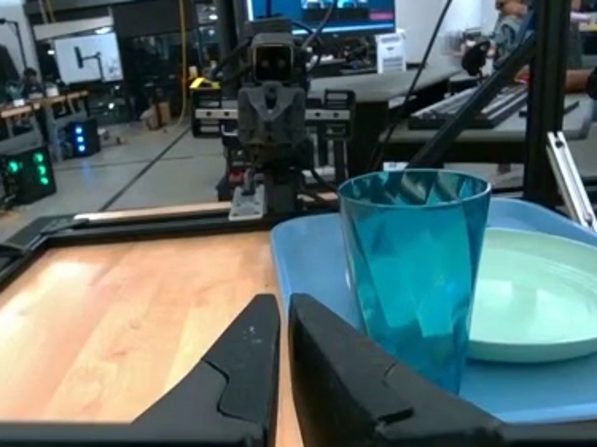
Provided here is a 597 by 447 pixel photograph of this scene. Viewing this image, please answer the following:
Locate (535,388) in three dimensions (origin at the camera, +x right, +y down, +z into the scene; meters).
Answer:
(0.167, 0.118, 0.385)

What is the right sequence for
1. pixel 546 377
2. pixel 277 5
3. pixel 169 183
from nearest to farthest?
pixel 546 377 → pixel 277 5 → pixel 169 183

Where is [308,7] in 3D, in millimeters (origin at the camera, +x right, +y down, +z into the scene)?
(18, -492, 1191)

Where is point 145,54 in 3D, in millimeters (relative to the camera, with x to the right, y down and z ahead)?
(-1608, -1772, 5282)

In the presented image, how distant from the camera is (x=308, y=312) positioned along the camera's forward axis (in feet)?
0.315

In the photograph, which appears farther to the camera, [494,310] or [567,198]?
[567,198]

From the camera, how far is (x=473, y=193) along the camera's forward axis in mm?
330

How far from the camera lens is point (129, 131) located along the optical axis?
554.4 centimetres

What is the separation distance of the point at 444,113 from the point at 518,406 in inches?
29.43

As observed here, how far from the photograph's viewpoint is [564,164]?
720 millimetres

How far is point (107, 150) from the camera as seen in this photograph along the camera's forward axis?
5.283 m

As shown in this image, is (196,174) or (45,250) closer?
(45,250)

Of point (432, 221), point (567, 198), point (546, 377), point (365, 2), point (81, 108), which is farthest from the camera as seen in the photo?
point (81, 108)

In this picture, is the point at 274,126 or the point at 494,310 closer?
the point at 494,310

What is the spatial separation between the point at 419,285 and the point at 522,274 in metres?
0.290

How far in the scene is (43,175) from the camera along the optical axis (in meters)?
4.084

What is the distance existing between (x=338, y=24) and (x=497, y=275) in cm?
94.5

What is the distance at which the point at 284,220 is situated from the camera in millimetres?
757

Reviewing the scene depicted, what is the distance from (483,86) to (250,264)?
39.2 centimetres

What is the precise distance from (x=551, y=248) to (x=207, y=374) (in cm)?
57.6

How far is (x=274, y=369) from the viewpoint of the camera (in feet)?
0.250

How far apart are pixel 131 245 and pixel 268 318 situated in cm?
68.0

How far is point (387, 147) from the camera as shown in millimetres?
1049
